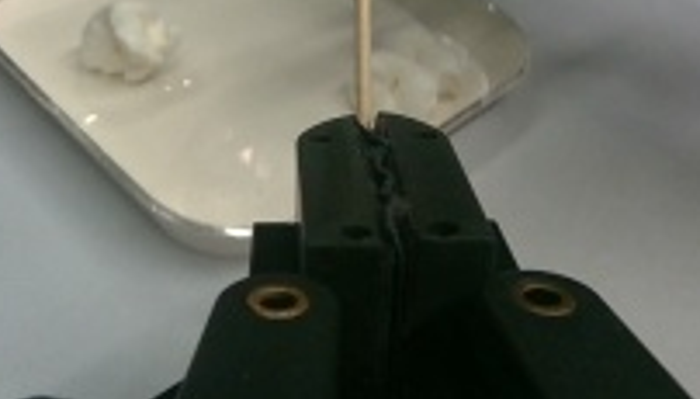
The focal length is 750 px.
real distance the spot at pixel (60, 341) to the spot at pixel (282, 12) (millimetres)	148
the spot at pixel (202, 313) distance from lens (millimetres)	185
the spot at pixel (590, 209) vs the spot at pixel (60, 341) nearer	spot at pixel (60, 341)
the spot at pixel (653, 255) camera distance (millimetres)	229
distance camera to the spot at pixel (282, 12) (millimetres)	271
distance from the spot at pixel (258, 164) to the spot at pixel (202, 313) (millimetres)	52
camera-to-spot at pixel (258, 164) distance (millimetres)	220
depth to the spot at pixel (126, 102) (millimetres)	226
